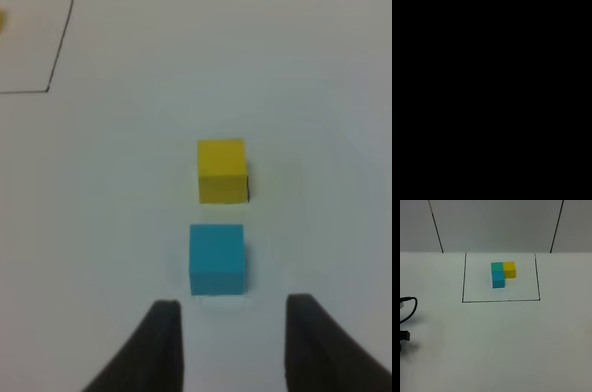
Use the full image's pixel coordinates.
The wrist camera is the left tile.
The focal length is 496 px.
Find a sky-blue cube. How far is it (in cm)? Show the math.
Location: (217, 258)
Opposite edges: (218, 224), (218, 295)
Apparent span = 295 − 224 = 71 px
Physical span ≈ 5.4 cm
Depth = focal length × physical span / apparent span = 496 × 5.4 / 71 = 37.7 cm
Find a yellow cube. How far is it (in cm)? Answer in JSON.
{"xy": [222, 169], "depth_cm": 41.3}
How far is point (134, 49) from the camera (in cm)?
56.9
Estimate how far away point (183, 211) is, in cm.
43.7
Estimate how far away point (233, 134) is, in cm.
49.2
